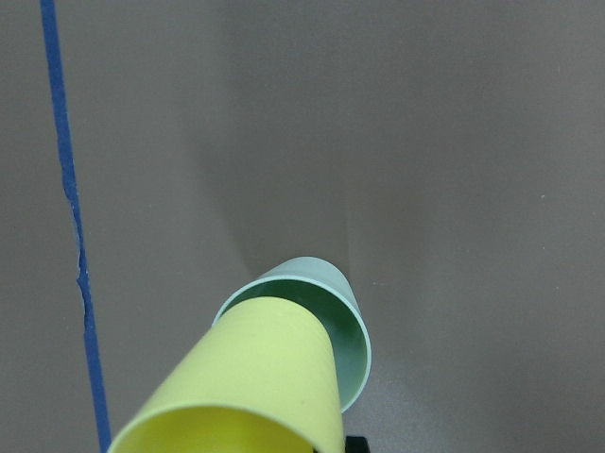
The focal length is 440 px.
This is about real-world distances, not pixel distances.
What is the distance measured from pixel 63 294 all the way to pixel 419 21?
29.7 cm

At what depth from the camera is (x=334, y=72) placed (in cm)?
26.6

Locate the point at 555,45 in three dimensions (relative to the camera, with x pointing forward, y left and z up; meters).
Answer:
(0.252, -0.146, 0.104)

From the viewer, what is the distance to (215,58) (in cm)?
27.1

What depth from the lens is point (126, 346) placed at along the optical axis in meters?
0.310

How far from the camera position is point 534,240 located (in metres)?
0.271

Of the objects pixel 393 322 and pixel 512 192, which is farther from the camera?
pixel 393 322

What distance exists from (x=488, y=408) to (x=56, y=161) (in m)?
0.333

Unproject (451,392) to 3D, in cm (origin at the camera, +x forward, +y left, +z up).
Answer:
(29.2, -10.0, -11.2)

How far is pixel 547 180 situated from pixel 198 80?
22.4 cm

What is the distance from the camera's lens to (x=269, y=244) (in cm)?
28.8

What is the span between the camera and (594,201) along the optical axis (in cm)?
26.4

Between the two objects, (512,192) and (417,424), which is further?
(417,424)

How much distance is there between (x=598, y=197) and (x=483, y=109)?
0.088m

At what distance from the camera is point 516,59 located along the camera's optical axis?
0.837ft

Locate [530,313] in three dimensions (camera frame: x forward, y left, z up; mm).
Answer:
(278, -146, -57)

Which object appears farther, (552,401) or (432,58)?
(552,401)

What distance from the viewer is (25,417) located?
32.9 centimetres

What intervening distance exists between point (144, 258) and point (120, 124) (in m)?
0.090

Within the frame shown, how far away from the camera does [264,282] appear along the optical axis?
0.219m

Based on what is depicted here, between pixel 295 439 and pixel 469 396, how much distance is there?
0.181 meters
